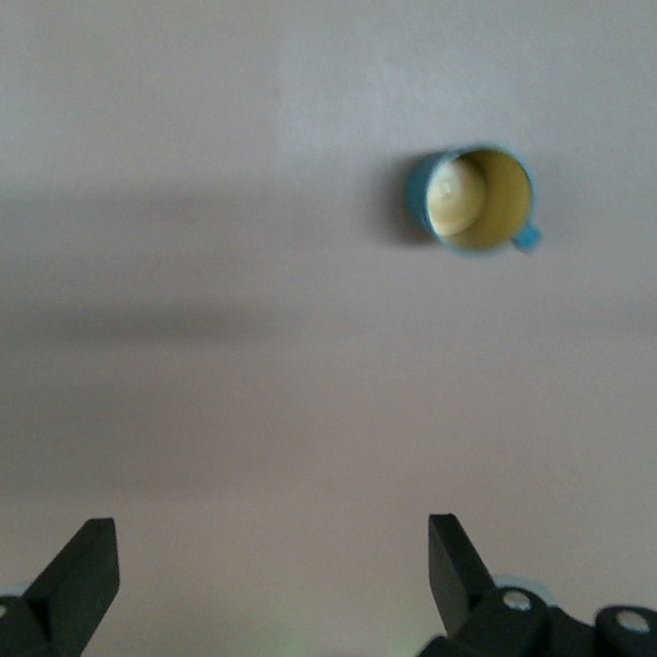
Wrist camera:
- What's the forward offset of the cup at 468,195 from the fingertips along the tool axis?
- About 33.0 cm
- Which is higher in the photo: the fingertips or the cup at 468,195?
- The cup at 468,195
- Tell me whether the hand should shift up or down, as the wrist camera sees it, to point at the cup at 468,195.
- Up
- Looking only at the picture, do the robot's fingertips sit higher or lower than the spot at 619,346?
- Lower
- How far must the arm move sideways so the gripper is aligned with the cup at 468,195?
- 15.7 cm right
